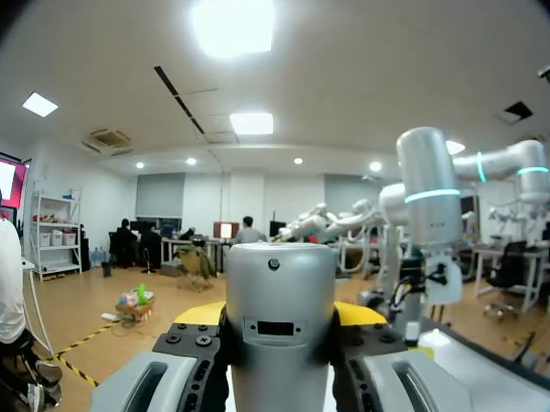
From the camera's viewpoint, the closer of the surface at 410,223 and the surface at 299,163 is the surface at 410,223.
The z-distance from the camera to the surface at 424,136 is 0.26 m.
The range from the camera to the surface at 286,184 is 4.84 m.
Measured from the camera, the surface at 368,282 is 3.64 m away.
The surface at 142,194 is at a depth of 4.79 m.
The estimated depth of the surface at 396,170 from the camera is 4.55 m.
